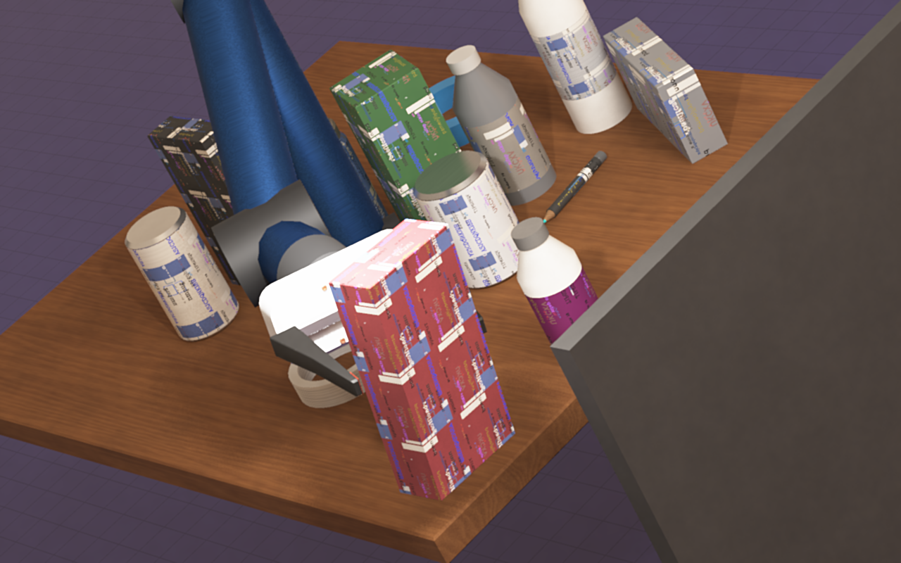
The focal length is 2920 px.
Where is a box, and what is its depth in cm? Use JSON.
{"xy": [665, 90], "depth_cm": 267.4}
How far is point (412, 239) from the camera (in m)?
1.987
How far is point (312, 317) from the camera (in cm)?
211.3
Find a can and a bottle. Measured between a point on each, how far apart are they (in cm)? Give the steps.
Can: at (181, 274), depth ≈ 280.7 cm
Bottle: at (551, 278), depth ≈ 245.8 cm
Gap across the image ≈ 34.3 cm
Depth gap = 280.7 − 245.8 = 34.9 cm
Distance = √(gap across the image² + depth gap²) = √(34.3² + 34.9²) = 48.9 cm
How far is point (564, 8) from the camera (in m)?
2.781
